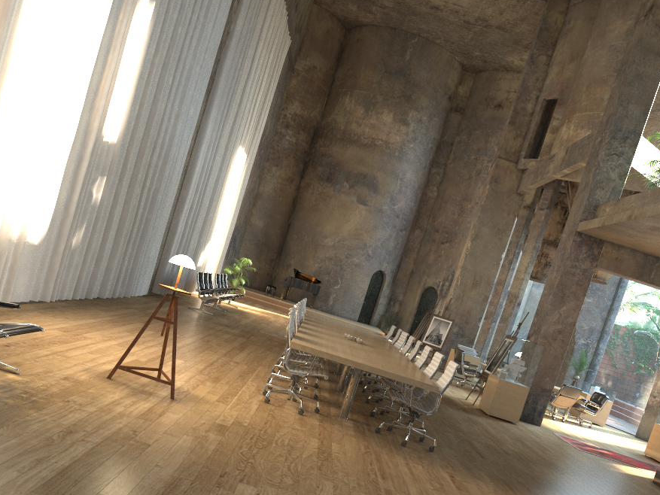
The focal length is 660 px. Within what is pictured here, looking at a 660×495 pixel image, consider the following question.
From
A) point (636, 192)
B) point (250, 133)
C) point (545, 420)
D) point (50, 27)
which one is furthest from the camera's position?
point (250, 133)

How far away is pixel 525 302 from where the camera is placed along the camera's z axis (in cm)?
2785

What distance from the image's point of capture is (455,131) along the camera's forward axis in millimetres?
28647

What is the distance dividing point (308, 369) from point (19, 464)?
409 cm

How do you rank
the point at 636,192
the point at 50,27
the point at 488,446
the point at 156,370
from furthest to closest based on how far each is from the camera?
the point at 636,192, the point at 488,446, the point at 50,27, the point at 156,370

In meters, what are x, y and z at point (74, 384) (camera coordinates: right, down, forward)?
(-2.14, 1.13, 5.42)

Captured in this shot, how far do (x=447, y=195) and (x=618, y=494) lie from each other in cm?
2044

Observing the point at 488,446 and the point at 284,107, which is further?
the point at 284,107

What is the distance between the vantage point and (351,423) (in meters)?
7.34

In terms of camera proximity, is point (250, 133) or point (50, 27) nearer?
point (50, 27)

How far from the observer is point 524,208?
69.1ft

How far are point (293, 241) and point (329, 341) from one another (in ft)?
63.8

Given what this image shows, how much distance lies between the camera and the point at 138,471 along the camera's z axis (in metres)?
3.87

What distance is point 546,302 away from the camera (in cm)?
1316

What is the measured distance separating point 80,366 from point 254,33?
12.8 m

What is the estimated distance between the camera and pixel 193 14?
11.9 m

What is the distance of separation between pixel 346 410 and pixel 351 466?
6.65ft

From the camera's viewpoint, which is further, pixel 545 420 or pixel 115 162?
pixel 545 420

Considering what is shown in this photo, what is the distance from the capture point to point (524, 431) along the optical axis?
37.2ft

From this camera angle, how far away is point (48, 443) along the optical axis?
153 inches

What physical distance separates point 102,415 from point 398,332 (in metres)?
8.44

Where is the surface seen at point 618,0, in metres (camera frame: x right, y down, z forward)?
(7.13, -6.02, 17.36)

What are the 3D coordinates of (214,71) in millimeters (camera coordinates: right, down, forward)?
(-2490, -3764, 15032)
